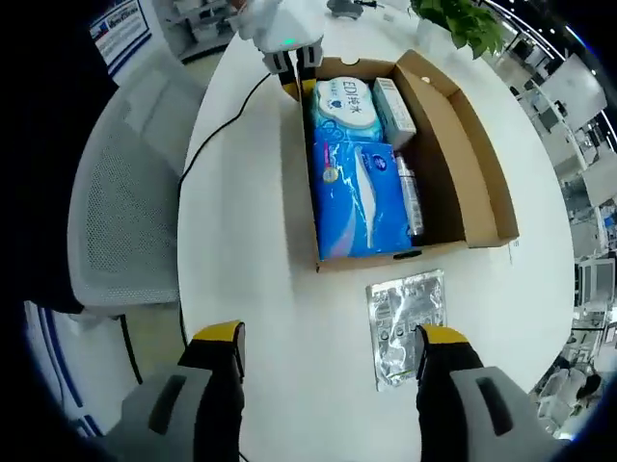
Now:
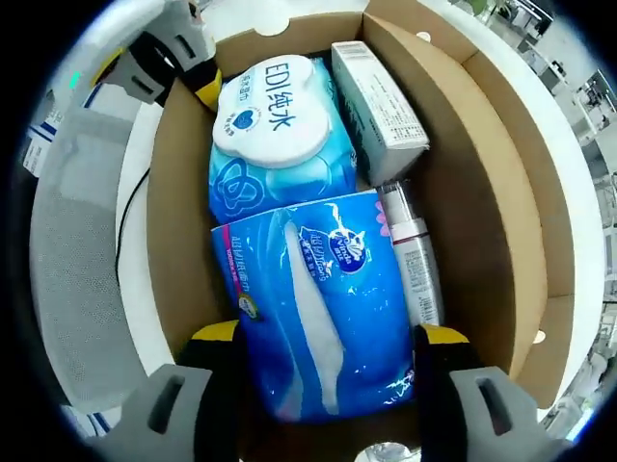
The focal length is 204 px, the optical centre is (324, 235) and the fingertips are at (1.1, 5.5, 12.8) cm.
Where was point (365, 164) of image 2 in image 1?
[386, 137]
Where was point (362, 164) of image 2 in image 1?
[384, 137]
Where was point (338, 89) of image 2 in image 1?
[375, 102]
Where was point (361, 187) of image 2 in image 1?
[385, 143]
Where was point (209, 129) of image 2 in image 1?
[303, 103]
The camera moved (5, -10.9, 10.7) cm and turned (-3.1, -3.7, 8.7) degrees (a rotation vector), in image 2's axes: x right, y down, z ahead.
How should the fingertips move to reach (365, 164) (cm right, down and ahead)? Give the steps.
Same point in image 1: (386, 137)
Lens distortion: too large to triangulate
Depth ≈ 13.7 cm
Right of the camera ≈ 3.0 cm
Down from the camera ≈ -5.1 cm
Offset = (right, down, depth) - fingertips = (3.0, -5.1, 13.7) - (1.1, 5.5, 12.8) = (1.9, -10.6, 0.9) cm
Between the fingers? no
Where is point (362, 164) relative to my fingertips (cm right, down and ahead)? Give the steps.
Same point in image 1: (384, 137)
Lens distortion: too large to triangulate
Depth ≈ 14.7 cm
Right of the camera ≈ 2.9 cm
Down from the camera ≈ -5.4 cm
Offset = (right, down, depth) - fingertips = (2.9, -5.4, 14.7) - (1.1, 5.5, 12.8) = (1.8, -10.9, 1.9) cm
Between the fingers? no
